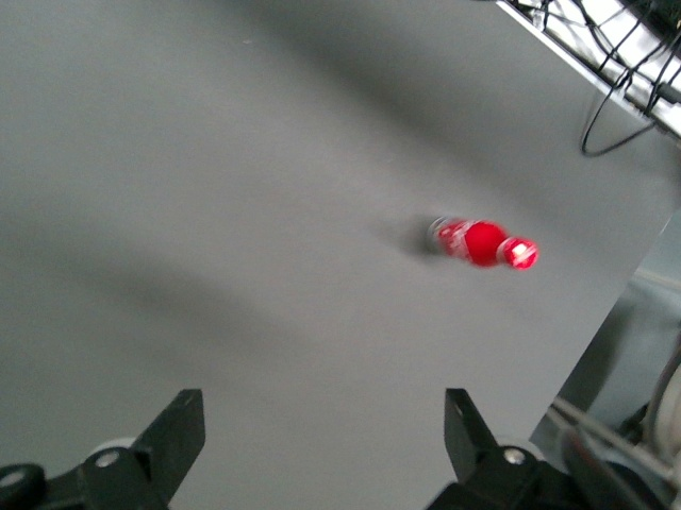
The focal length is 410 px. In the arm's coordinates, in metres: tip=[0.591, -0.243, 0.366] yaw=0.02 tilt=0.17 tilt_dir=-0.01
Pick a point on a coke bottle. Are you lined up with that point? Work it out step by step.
Coke bottle: pixel (483, 242)
Where the gripper would land: (288, 260)
Error right in the picture ≈ 0.192 m
Error up in the picture ≈ 0.028 m
Picture right, in the arm's axes = (cos(yaw), sin(yaw)) = (cos(0.02), sin(0.02)) = (1.000, 0.020)
Picture up, in the arm's axes = (-sin(yaw), cos(yaw)) = (-0.020, 1.000)
Move = error right × picture right + error up × picture up = 0.192 × (1.000, 0.020) + 0.028 × (-0.020, 1.000) = (0.191, 0.032) m
Goal = tip + move = (0.591, -0.243) + (0.191, 0.032) = (0.782, -0.211) m
Length of the move = √(0.191² + 0.032²) = 0.194 m
Lined up (within 0.02 m)? 0.194 ≥ 0.02, so no
